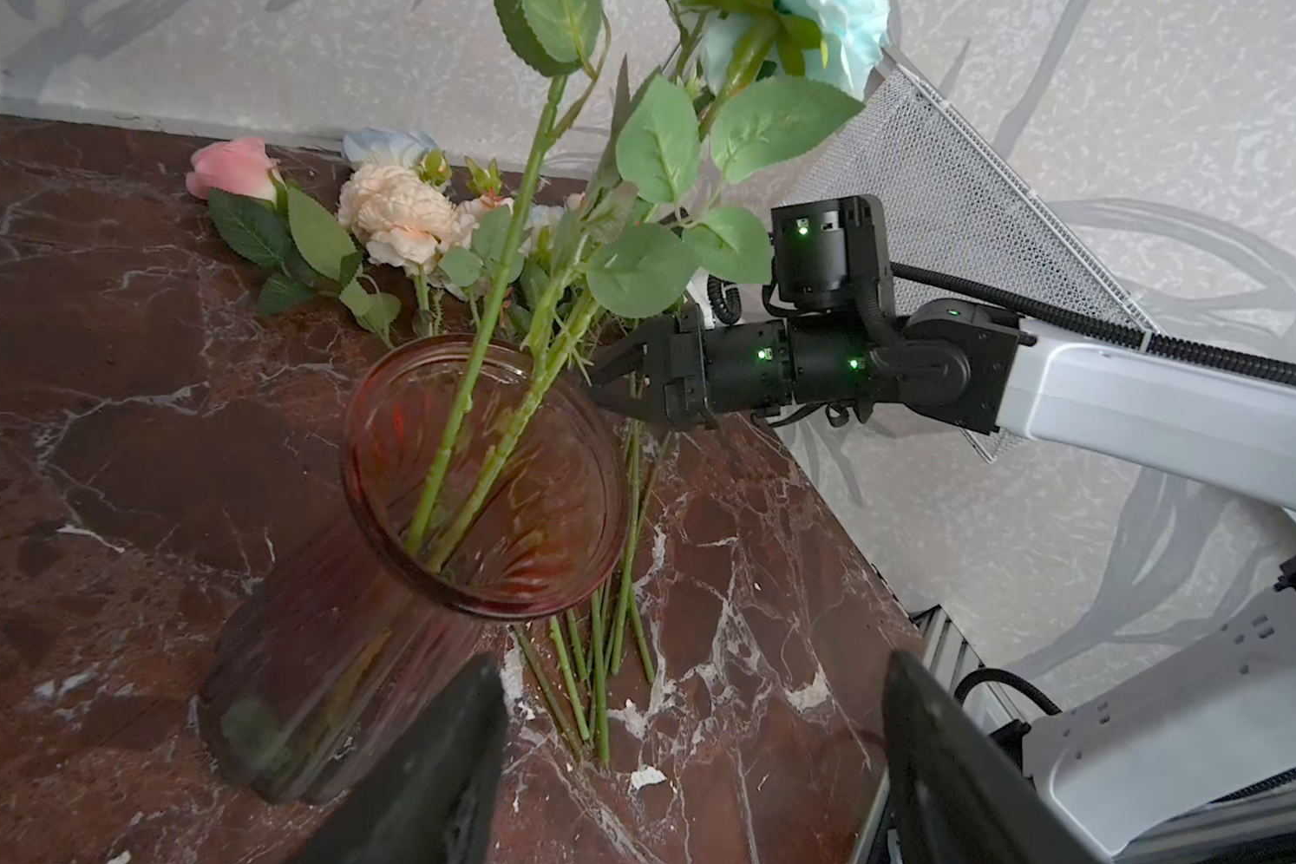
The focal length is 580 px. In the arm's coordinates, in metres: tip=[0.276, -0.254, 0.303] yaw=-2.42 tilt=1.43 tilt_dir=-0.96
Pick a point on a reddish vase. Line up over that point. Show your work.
Reddish vase: pixel (356, 629)
Spot straight below the gripper: below the image
Offset right in the image ~ -0.034 m
Offset up in the image ~ 0.064 m
Image right, in the arm's axes = (cos(yaw), sin(yaw)) = (cos(-2.42), sin(-2.42)) = (-0.751, -0.661)
Image up, in the arm's axes = (-sin(yaw), cos(yaw)) = (0.661, -0.751)
Move = offset right * image right + offset up * image up = -0.034 * (-0.751, -0.661) + 0.064 * (0.661, -0.751) = (0.068, -0.026) m
Goal = tip + move = (0.276, -0.254) + (0.068, -0.026) = (0.344, -0.280) m
Distance to move = sqrt(0.068**2 + (-0.026)**2) = 0.073 m
Already lined up (within 0.02 m)? 0.073 >= 0.02, so no
